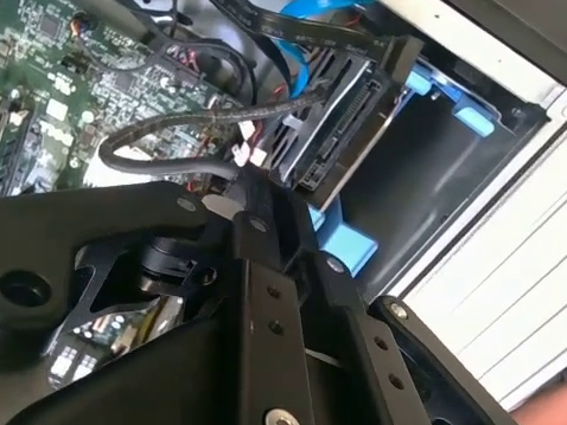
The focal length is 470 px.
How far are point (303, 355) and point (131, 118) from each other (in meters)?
0.296

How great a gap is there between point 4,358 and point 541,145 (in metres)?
0.189

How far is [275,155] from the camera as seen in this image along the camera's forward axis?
0.274 metres

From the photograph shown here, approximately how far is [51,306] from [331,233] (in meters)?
0.167

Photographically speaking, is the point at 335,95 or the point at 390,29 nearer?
the point at 390,29

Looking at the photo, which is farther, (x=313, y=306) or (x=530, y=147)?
(x=530, y=147)

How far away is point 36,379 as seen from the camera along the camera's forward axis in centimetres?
6.7

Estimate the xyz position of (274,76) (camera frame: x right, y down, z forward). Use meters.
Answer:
(-0.006, -0.095, 0.329)

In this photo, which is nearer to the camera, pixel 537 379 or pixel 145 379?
pixel 145 379

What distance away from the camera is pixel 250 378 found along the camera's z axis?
7.1 cm

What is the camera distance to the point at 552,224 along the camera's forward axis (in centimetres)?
38.0

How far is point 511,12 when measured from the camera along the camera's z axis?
16.3 centimetres

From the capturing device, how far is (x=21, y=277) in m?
0.071

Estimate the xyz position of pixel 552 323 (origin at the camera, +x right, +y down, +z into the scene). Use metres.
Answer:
(0.237, 0.098, 0.425)

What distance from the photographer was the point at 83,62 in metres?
0.321

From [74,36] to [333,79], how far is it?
20.2 centimetres

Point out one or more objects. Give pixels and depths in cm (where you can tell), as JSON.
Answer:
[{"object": "disk", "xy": [344, 131], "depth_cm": 20.6}, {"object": "flat black wire", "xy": [280, 26]}, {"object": "blue cable", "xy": [319, 1]}]

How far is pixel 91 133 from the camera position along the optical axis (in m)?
0.341
